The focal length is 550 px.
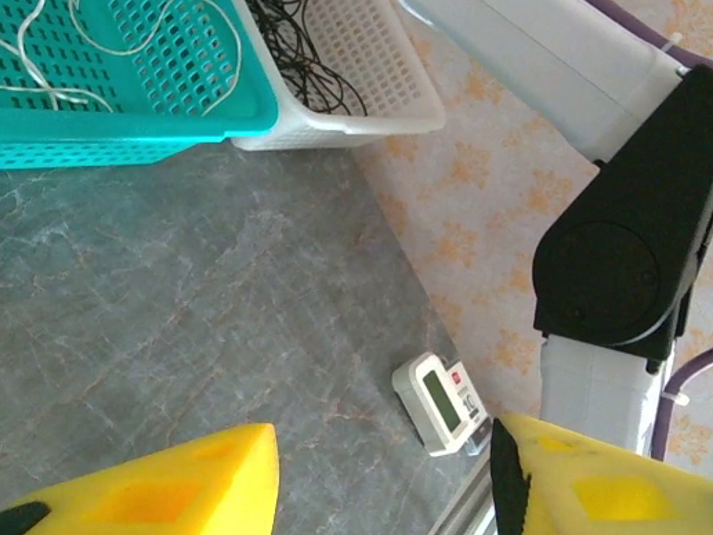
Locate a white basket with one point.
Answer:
(386, 78)

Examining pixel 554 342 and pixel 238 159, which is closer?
pixel 554 342

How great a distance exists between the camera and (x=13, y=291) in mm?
316

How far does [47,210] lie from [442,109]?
405 mm

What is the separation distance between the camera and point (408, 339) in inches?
21.99

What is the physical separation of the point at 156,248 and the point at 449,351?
34.0cm

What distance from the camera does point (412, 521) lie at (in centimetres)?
46.1

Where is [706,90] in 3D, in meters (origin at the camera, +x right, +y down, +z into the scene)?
(0.140, -0.070, 0.207)

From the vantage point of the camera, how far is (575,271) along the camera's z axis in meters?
0.24

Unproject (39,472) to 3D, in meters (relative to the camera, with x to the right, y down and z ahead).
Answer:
(-0.164, 0.106, 0.291)

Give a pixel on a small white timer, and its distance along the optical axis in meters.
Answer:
(440,401), 0.510 meters

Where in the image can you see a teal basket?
(111, 140)

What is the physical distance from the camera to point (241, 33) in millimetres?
385

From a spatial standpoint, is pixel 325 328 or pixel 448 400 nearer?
pixel 325 328

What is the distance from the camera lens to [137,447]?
12.99 inches

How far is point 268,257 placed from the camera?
46.7cm

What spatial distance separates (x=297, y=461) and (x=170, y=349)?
124mm

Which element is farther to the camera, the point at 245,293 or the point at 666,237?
the point at 245,293

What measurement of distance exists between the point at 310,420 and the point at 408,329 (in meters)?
0.17

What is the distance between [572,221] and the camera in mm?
242
